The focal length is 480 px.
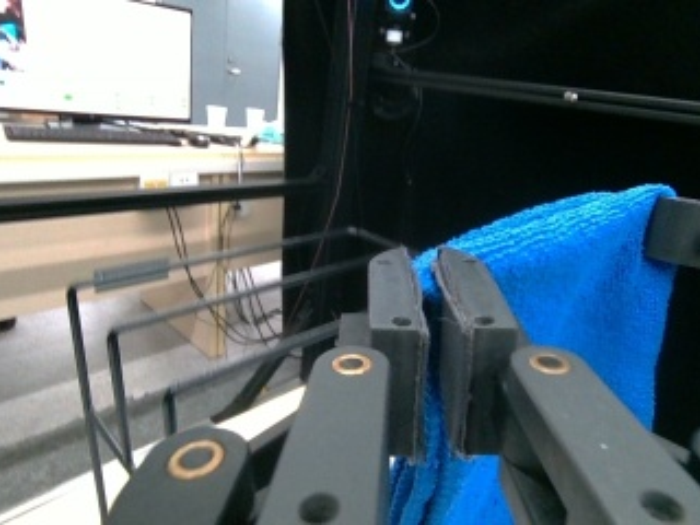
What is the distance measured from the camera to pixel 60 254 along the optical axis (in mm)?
1295

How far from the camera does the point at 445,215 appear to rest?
135.3cm

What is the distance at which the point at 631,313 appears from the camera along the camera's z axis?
7.30 inches

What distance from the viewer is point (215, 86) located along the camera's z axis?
4.626m

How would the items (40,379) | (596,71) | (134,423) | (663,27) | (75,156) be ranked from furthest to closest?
(40,379) > (134,423) > (75,156) > (596,71) > (663,27)

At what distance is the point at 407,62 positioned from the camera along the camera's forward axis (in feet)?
4.341

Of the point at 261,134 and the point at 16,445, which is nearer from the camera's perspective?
the point at 16,445

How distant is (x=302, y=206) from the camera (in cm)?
144.4

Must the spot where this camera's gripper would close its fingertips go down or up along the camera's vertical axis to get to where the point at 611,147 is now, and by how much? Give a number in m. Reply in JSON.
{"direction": "up", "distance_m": 0.256}

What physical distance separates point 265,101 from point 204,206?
12.754ft

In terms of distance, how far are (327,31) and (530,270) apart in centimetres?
130.3

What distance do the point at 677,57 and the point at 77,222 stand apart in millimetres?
1451

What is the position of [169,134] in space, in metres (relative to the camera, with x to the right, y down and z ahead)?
(-0.594, -0.423, 1.598)

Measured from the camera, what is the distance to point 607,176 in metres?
1.010

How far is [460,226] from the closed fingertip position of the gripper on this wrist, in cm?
125.0

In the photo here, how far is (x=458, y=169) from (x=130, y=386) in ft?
4.004

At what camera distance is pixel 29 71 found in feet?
4.570

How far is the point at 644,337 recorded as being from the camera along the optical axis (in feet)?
0.622

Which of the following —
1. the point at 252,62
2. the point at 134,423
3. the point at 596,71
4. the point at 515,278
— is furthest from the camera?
the point at 252,62

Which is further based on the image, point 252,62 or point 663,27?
point 252,62

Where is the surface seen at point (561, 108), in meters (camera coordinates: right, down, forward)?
(0.480, -0.350, 1.051)

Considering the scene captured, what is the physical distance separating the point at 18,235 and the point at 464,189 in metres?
1.147

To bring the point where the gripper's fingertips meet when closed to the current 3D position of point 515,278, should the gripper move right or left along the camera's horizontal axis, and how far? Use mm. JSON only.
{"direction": "right", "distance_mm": 33}

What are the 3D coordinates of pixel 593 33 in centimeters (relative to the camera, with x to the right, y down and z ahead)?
(51.9, -48.6, 97.7)

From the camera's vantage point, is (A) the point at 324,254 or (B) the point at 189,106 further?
(B) the point at 189,106

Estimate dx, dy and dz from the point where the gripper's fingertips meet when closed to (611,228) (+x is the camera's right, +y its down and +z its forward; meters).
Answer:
(0.079, -0.020, 0.054)

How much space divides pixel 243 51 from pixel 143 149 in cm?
378.5
